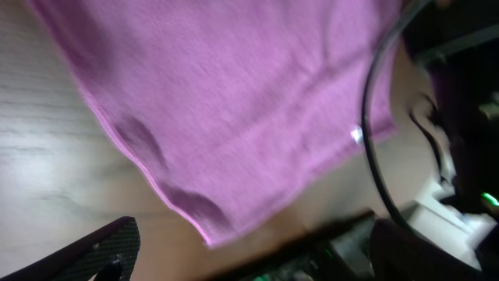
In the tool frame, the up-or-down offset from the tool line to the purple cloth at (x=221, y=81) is three centimetres up.
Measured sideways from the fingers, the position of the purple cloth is two centimetres left.
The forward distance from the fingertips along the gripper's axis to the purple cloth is twelve centimetres.
